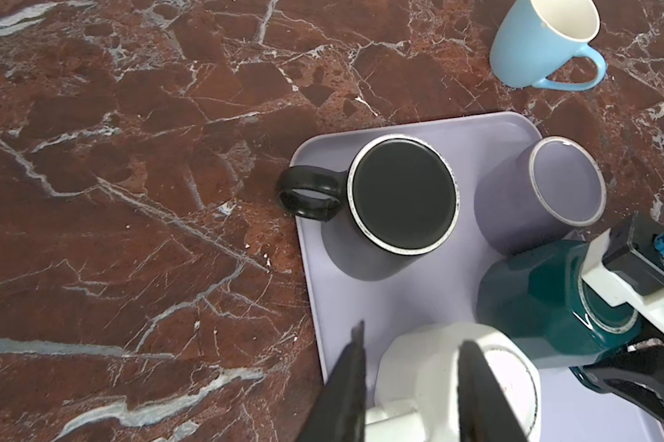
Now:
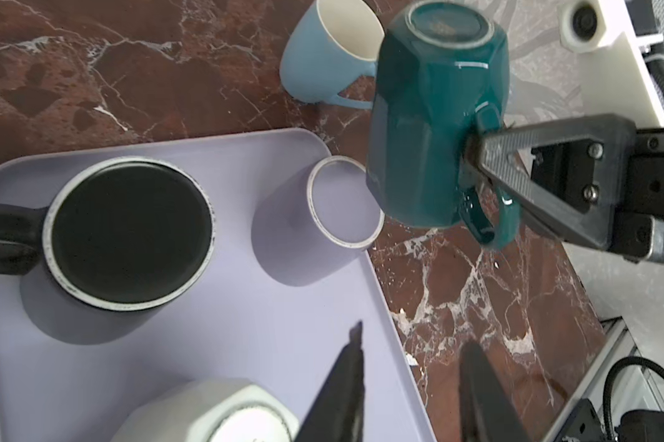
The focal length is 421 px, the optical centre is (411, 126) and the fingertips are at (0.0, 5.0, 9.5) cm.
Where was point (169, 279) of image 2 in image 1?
[430, 233]
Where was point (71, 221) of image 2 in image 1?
[362, 182]
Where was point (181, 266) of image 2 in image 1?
[437, 223]
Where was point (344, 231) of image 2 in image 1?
[565, 208]
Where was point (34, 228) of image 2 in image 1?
[340, 186]
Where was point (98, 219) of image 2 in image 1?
[380, 181]
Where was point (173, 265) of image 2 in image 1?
[433, 222]
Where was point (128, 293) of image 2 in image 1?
[404, 240]
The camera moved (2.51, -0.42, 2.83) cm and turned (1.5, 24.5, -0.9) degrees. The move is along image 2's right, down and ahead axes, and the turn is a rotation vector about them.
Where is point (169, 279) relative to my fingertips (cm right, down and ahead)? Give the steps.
In image 1: (430, 233)
Lens distortion: small
With the camera's turn undone = (430, 233) rotated by (-1.5, -24.5, 0.9) degrees = (239, 253)
Shift in x = 239 - 169 = 70 px
Pixels from centre = 239 - 411 = -172 px
Depth = (focal length · move right - pixels from centre · move ahead) / shift = (421 · 2.51 - (-172) · 2.83) / 70 = (1056.71 - (-486.76)) / 70 = 1543.47 / 70 = 22.0 cm
Right of the camera ≈ -12.6 cm
Down from the camera ≈ 7.5 cm
Offset = (right, down, depth) - fingertips = (-12.6, 7.5, 22.0) - (0.0, 5.0, 9.5) = (-12.6, 2.5, 12.5) cm
Is that point where the fingertips would close? no
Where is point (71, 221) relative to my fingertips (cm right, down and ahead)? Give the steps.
In image 1: (362, 182)
Lens distortion: small
With the camera's turn undone = (362, 182) rotated by (-1.5, -24.5, 0.9) degrees = (155, 201)
Shift in x = 155 - 71 = 84 px
Pixels from centre = 155 - 411 = -256 px
Depth = (focal length · move right - pixels from centre · move ahead) / shift = (421 · 2.51 - (-256) · 2.83) / 84 = (1056.71 - (-724.48)) / 84 = 1781.19 / 84 = 21.2 cm
Right of the camera ≈ -17.2 cm
Down from the camera ≈ 4.5 cm
Offset = (right, down, depth) - fingertips = (-17.2, 4.5, 21.2) - (0.0, 5.0, 9.5) = (-17.2, -0.5, 11.7) cm
Is that point where the fingertips would close? no
